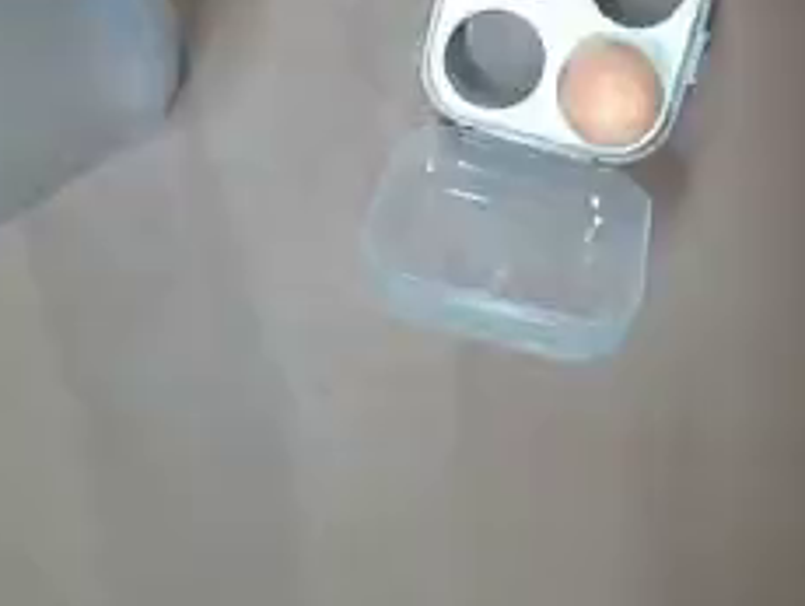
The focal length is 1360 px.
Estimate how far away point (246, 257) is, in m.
0.599
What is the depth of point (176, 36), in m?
0.576
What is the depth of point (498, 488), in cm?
62.1
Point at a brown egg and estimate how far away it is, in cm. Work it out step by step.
Pixel: (607, 89)
Edge pixels: (571, 55), (648, 131)
Size in pixels = sqrt((648 - 571)**2 + (131 - 55)**2) = 108 px
True size ~ 4.3 cm
Distance = focal length * true size / size in pixels = 1360 * 4.3 / 108 = 54.1 cm
